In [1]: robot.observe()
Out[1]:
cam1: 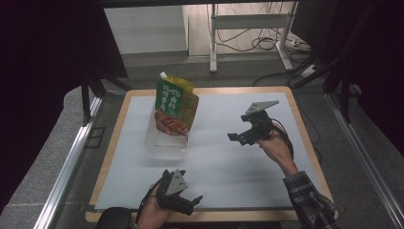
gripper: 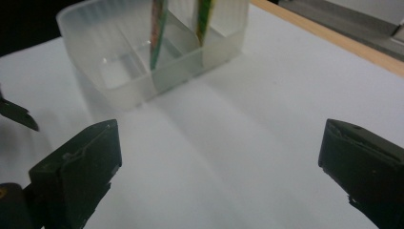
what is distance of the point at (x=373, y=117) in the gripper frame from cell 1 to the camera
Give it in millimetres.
242 millimetres
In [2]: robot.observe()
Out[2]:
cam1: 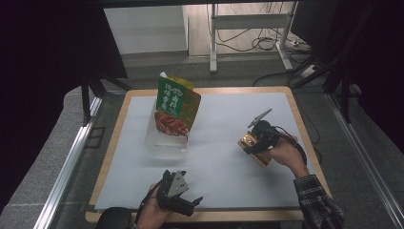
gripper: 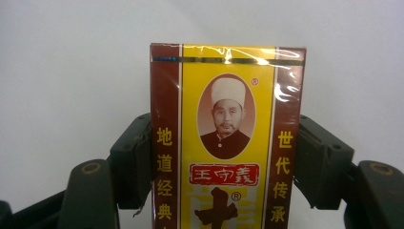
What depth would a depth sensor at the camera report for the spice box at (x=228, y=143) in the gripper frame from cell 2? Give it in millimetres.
79 millimetres
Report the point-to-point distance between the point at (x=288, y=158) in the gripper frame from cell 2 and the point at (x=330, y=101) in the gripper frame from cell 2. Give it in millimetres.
96 millimetres
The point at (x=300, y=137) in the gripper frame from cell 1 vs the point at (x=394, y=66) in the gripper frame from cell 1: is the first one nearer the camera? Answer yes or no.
yes
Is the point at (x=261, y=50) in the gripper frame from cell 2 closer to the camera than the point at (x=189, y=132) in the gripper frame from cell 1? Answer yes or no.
yes
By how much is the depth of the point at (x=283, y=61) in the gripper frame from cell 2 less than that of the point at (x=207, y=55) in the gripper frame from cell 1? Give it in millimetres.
211 millimetres
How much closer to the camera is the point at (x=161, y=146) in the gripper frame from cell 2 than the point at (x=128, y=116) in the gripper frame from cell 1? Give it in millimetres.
198 millimetres
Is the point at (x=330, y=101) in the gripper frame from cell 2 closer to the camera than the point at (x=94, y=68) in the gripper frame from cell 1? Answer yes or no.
yes
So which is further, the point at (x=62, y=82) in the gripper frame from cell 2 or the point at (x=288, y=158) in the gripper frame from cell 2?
the point at (x=62, y=82) in the gripper frame from cell 2
